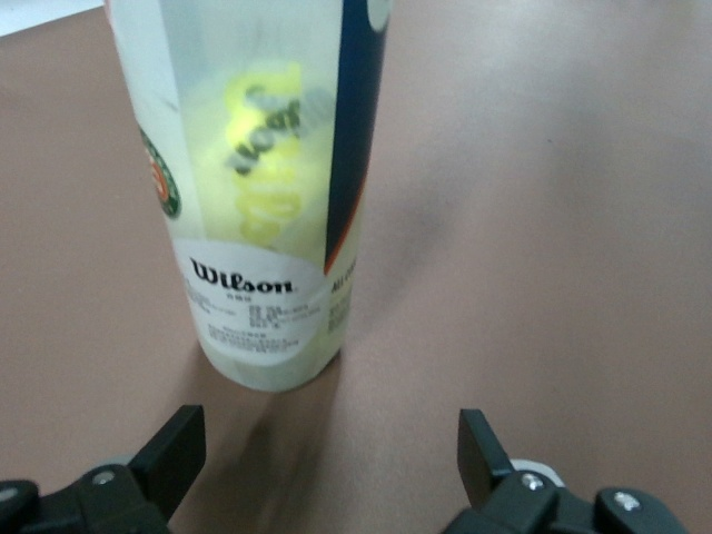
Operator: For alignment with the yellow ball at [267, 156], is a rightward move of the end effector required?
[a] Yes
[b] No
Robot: b
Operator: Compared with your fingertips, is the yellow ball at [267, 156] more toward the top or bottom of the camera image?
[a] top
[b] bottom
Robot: a
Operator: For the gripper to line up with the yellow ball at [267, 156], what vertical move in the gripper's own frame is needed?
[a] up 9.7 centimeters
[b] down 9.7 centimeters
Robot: a
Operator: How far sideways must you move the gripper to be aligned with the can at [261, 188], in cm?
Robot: Left 1.7 centimeters.
